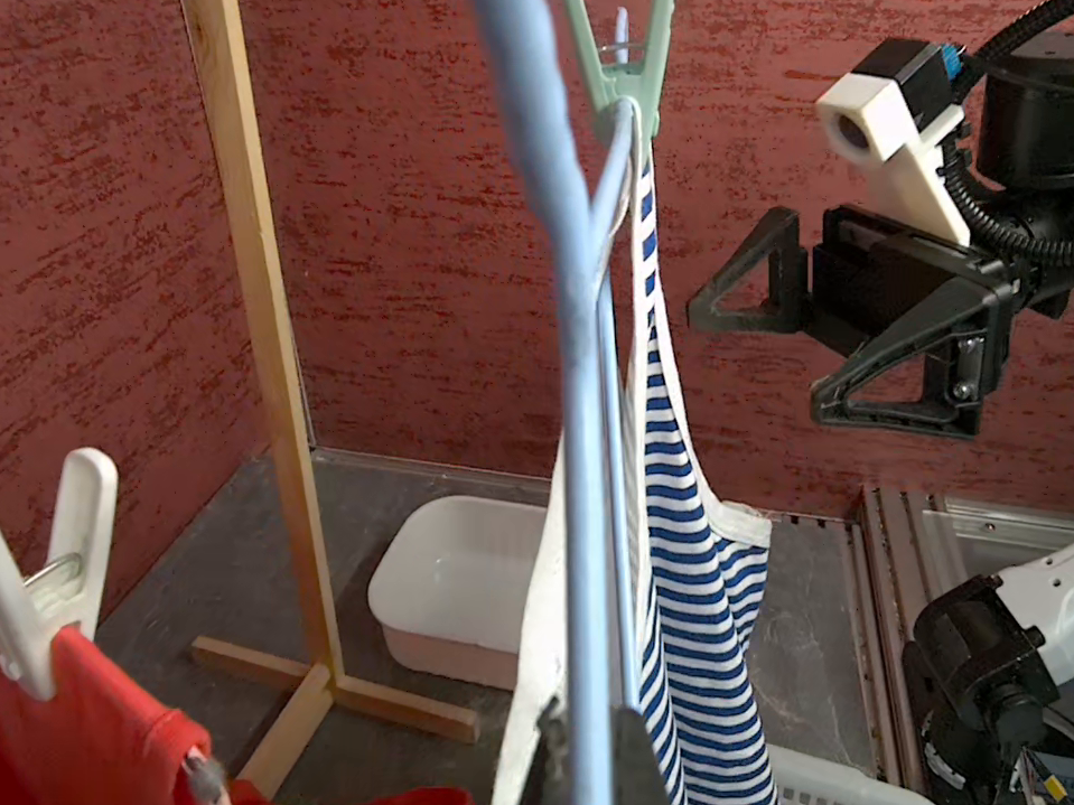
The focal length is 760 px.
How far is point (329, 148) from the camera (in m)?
0.841
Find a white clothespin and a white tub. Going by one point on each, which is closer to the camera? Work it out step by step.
White clothespin: pixel (27, 610), depth ≈ 16.6 cm
White tub: pixel (453, 577), depth ≈ 76.2 cm
Compare the depths: 16.6 < 76.2
Closer: white clothespin
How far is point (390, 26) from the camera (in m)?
0.769
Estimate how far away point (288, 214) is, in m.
0.889
